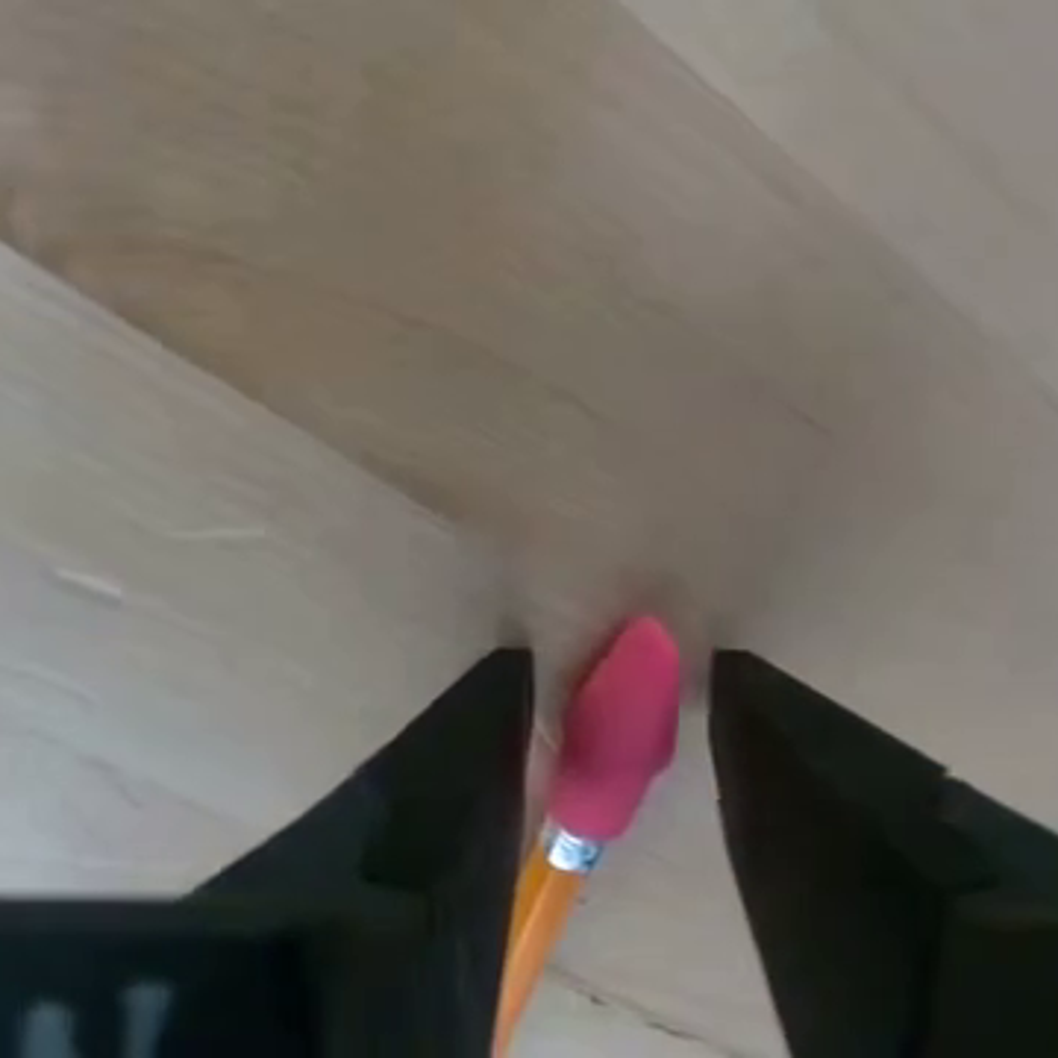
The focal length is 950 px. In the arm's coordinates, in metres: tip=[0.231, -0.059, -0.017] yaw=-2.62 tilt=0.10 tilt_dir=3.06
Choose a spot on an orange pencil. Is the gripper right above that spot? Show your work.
Orange pencil: pixel (592, 792)
Where the gripper would land: (621, 691)
Error right in the picture: about -0.004 m
Error up in the picture: about -0.008 m
Picture right, in the arm's axes = (cos(yaw), sin(yaw)) = (cos(-2.62), sin(-2.62)) = (-0.867, -0.498)
Picture up, in the arm's axes = (-sin(yaw), cos(yaw)) = (0.498, -0.867)
Move = error right * picture right + error up * picture up = -0.004 * (-0.867, -0.498) + (-0.008) * (0.498, -0.867) = (-0.001, 0.009) m
New position = tip + move = (0.231, -0.059) + (-0.001, 0.009) = (0.230, -0.050) m
Distance to move = sqrt((-0.001)^2 + 0.009^2) = 0.009 m
Lined up (within 0.02 m)? 0.009 < 0.02, so yes
